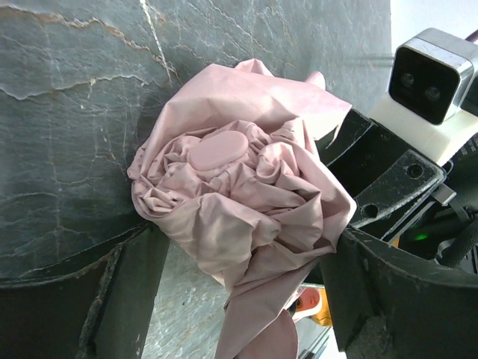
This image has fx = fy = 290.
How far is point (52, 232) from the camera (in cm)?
10.4
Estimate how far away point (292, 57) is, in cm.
24.3
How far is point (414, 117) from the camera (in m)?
0.185
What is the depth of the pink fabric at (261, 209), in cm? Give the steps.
Physical size: about 8.1 cm
Edge pixels: (141, 215), (355, 205)
Apparent size = sqrt((355 - 141)^2 + (215 - 205)^2) = 214 px
Depth = focal length * physical size / apparent size = 290 * 8.1 / 214 = 11.0 cm
